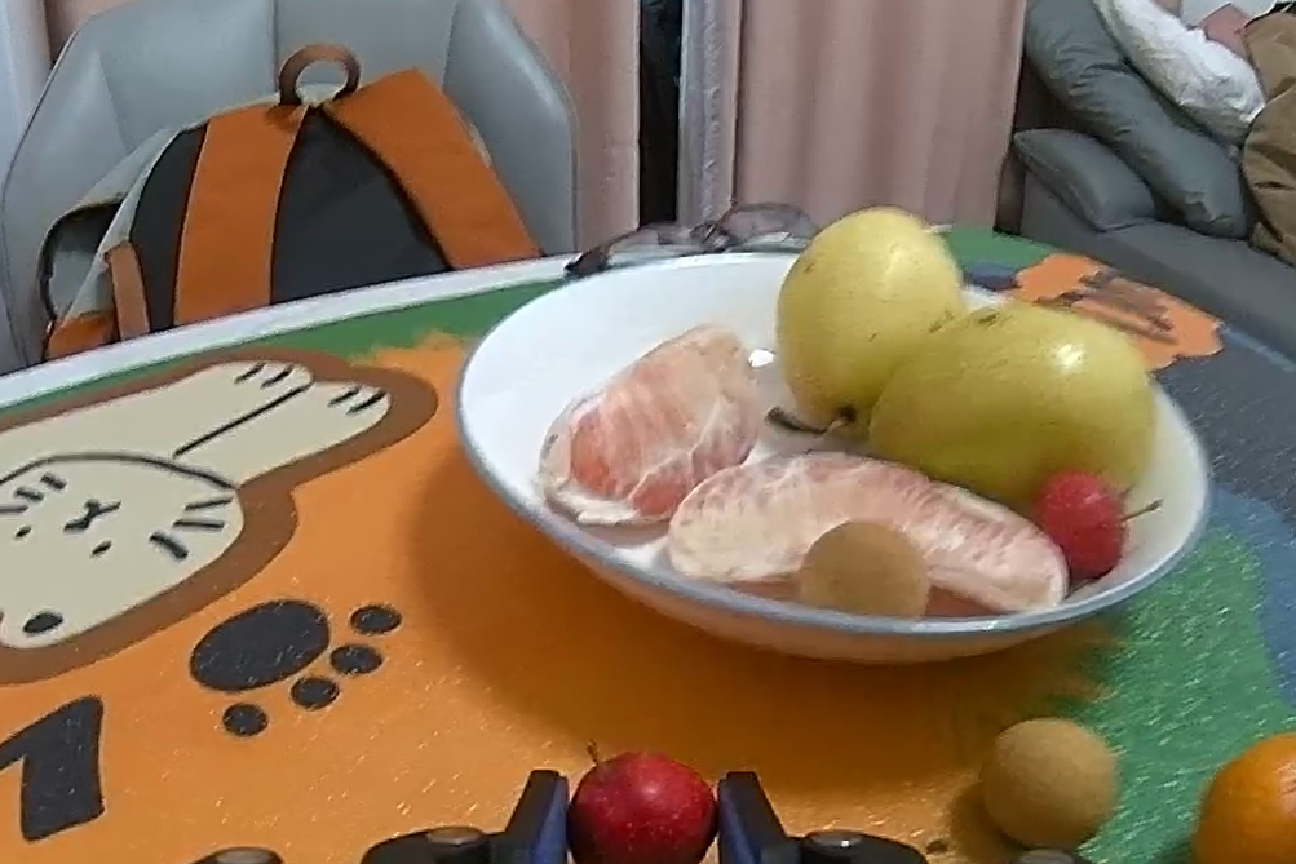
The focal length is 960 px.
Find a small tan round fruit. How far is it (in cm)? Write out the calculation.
Pixel: (862, 568)
Edge pixels: (803, 562), (926, 573)
Apparent size = √((926 − 803)² + (573 − 562)²) = 123 px
True size ≈ 2.6 cm
Distance from the camera = focal length × true size ÷ apparent size = 960 × 2.6 ÷ 123 = 20.3 cm
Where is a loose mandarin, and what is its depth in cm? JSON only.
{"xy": [1286, 827], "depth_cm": 14.1}
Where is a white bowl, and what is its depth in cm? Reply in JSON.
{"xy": [1163, 508], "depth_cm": 21.9}
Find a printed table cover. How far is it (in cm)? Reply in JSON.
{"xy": [13, 714], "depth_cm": 19.8}
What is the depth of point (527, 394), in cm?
26.0
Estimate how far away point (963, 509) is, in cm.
21.7
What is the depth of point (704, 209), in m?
1.611
